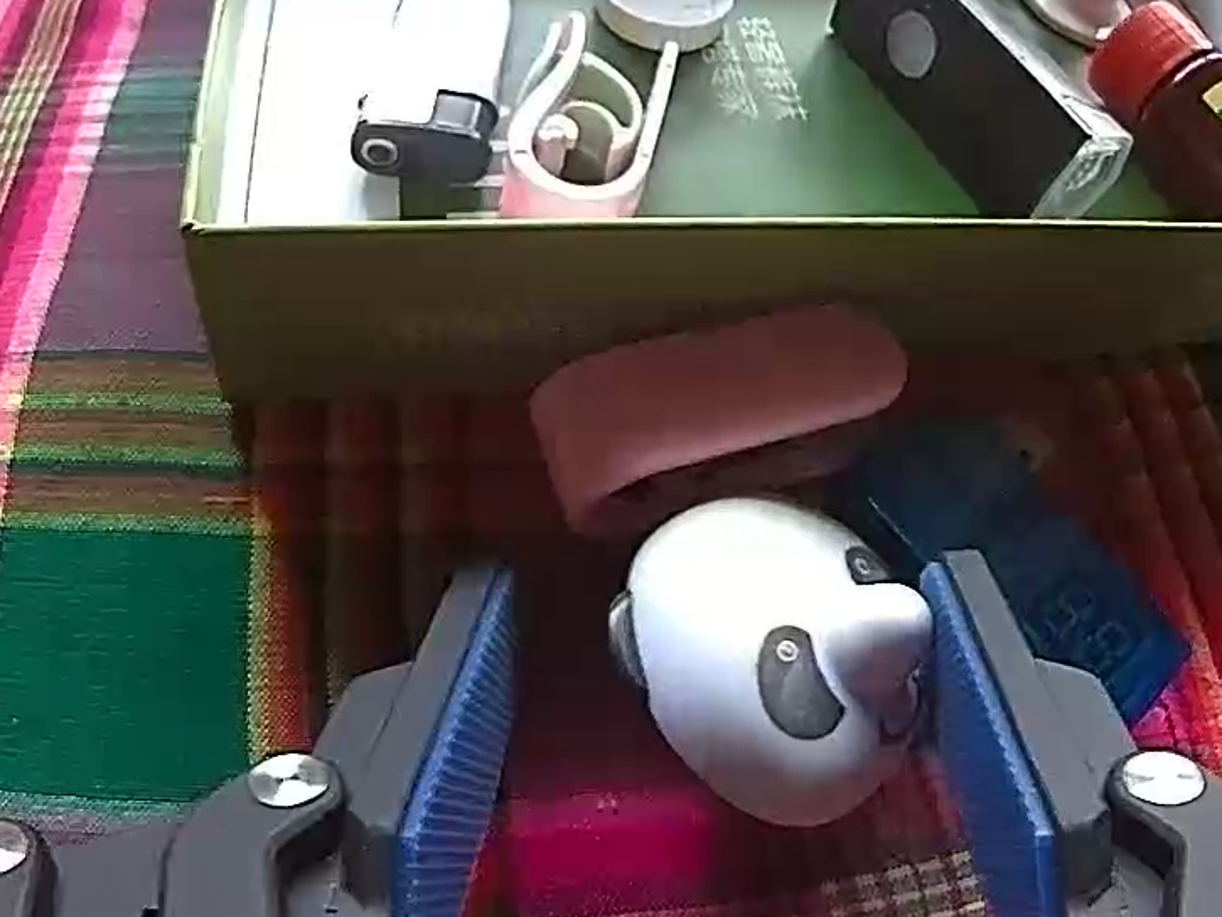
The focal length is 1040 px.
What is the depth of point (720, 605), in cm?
11.0
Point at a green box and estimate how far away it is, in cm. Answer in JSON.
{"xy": [317, 295], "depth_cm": 11.9}
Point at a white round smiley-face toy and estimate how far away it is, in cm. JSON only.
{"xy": [767, 638], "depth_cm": 10.7}
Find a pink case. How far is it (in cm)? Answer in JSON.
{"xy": [767, 402], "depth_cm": 12.9}
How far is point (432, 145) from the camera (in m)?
0.159
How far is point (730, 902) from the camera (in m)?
0.110
